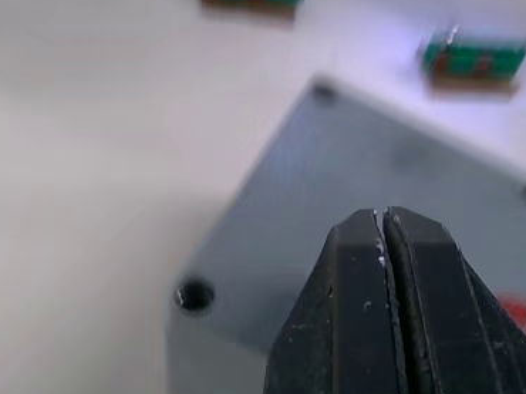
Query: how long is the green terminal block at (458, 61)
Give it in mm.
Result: approx. 46 millimeters
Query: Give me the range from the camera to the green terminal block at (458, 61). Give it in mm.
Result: approx. 252 millimeters
